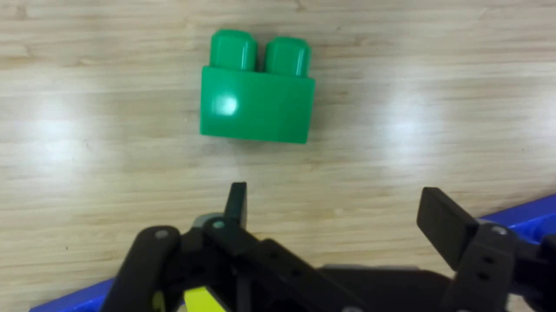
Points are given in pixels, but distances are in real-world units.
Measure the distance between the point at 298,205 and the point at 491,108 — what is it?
15.4 centimetres

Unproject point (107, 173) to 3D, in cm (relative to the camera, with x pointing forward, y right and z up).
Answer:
(22.1, -11.8, -1.2)

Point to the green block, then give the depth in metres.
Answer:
[261, 105], 0.181 metres

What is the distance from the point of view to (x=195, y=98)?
0.21 m

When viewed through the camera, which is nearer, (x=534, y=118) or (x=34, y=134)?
(x=34, y=134)

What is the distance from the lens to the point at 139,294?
3.18 inches

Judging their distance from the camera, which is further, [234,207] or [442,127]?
[442,127]

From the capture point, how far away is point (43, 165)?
0.706 feet

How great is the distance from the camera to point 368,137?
0.745 ft

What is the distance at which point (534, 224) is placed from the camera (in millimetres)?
236

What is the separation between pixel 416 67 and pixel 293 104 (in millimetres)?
93

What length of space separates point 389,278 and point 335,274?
1.6cm

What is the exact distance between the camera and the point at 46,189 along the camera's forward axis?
0.22 m

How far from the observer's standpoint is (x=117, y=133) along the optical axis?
8.34 inches

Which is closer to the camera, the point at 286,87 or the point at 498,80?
the point at 286,87

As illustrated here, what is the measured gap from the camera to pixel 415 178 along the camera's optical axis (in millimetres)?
241

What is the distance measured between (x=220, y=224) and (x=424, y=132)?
17.5 centimetres

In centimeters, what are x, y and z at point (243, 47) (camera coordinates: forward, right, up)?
(17.4, -1.9, 6.0)
